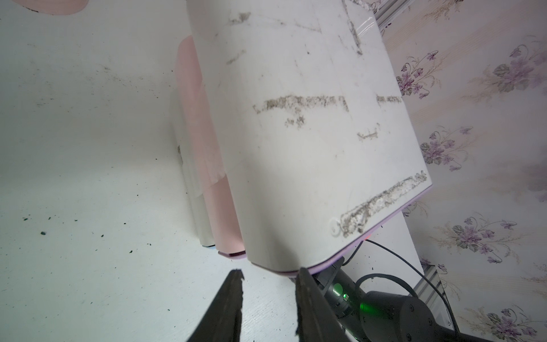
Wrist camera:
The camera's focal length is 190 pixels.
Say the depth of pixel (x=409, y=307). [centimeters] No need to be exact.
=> Approximately 22 centimeters.
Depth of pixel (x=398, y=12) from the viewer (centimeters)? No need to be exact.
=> Pixel (x=398, y=12) sits about 57 centimeters away.
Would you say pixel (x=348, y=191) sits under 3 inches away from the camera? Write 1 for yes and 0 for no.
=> 0
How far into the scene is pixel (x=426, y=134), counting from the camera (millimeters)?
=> Pixel (x=426, y=134) sits about 573 millimeters away.
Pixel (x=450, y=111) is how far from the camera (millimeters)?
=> About 524 millimeters from the camera.
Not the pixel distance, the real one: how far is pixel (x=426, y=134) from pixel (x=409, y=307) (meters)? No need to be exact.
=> That's roughly 0.53 meters.
